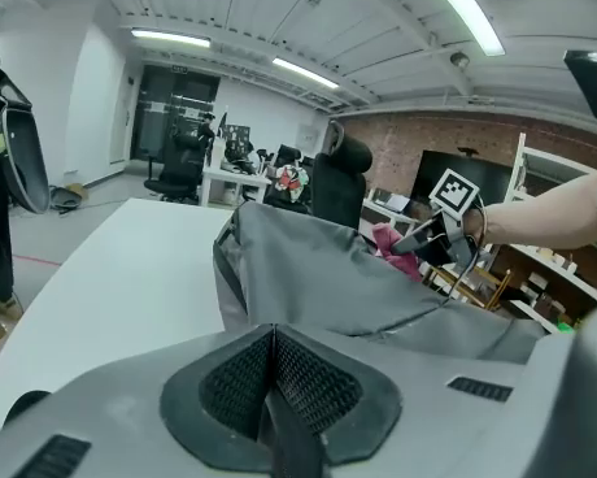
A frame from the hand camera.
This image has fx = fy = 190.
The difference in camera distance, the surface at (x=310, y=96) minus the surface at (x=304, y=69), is 5 feet.
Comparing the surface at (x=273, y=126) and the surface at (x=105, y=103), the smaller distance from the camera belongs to the surface at (x=105, y=103).
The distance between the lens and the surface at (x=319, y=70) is 9 feet.
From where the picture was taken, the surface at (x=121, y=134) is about 9 feet away.
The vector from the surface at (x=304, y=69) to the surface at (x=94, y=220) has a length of 12 feet.
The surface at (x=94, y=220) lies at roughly 5 feet from the camera.
